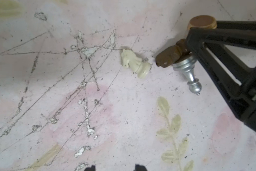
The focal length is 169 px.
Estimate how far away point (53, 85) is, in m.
0.160
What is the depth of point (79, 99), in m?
0.169
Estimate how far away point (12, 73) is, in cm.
14.9
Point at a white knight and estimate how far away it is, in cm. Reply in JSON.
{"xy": [134, 61], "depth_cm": 16.9}
